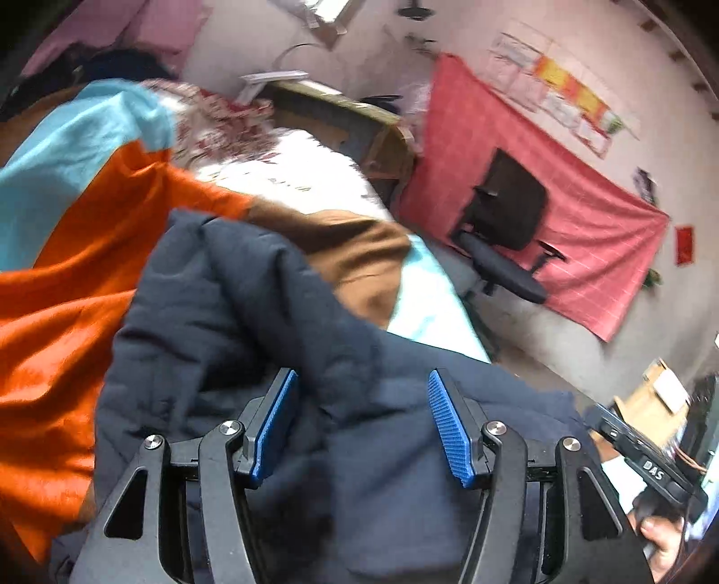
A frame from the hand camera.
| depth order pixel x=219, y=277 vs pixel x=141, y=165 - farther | Pixel x=141, y=165 |
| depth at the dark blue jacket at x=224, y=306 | 5 inches |
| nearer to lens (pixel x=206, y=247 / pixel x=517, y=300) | Pixel x=206, y=247 |
